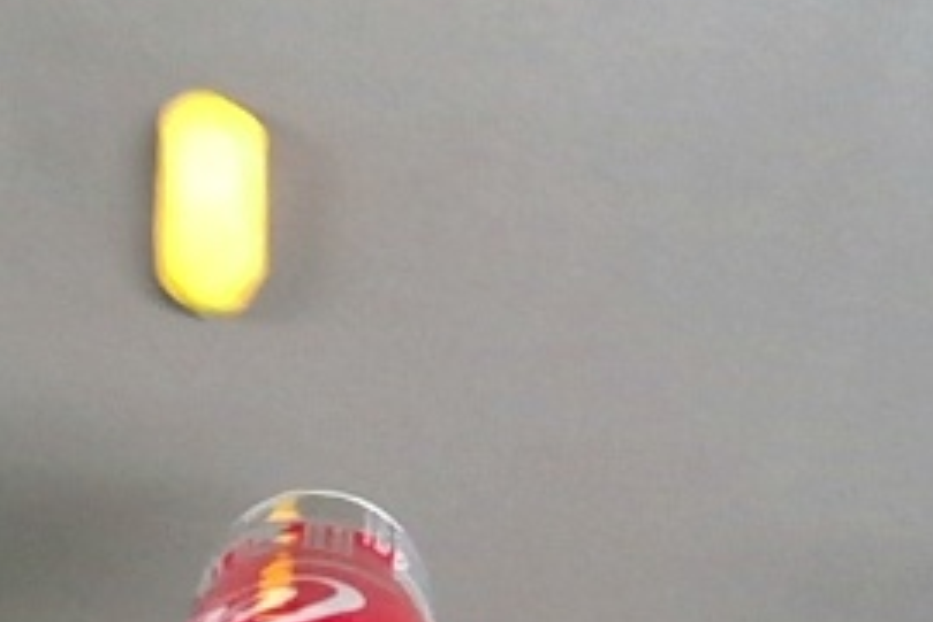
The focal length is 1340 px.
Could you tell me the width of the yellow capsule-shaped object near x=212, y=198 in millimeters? 41 mm
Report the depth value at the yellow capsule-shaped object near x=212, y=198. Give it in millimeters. 491 mm
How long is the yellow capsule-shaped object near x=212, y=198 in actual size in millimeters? 82 mm
